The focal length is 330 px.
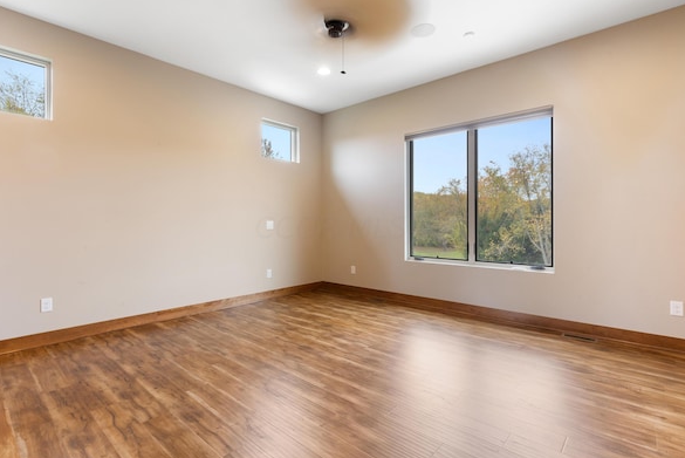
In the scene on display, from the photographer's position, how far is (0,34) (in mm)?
2726

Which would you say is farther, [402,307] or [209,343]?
[402,307]

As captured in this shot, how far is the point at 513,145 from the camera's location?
3893 millimetres

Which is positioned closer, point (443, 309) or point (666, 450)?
point (666, 450)

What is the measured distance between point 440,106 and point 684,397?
3.51m

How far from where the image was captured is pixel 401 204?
4.72m

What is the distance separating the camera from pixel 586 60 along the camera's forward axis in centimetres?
332

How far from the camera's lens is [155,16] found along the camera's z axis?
288cm

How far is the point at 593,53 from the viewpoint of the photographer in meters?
3.28

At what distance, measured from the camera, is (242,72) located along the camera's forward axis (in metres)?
4.00

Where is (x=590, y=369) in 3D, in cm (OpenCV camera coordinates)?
(187, 106, 258)

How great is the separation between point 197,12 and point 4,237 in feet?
8.41

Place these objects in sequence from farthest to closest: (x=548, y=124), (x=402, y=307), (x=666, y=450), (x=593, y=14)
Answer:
(x=402, y=307) > (x=548, y=124) > (x=593, y=14) > (x=666, y=450)

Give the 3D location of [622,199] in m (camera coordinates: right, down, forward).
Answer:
(2.58, -0.27, 3.16)

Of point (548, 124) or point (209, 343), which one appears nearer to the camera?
point (209, 343)

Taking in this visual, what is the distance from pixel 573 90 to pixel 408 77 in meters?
1.78

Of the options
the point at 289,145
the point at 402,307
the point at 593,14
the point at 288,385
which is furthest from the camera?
the point at 289,145

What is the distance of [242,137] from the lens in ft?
14.9

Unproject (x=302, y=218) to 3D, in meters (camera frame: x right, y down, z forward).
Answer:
(-0.66, -0.18, 5.40)

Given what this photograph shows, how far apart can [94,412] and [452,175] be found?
422 cm

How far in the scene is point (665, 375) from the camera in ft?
8.14

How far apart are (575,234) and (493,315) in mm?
1219

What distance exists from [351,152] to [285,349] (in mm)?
3343
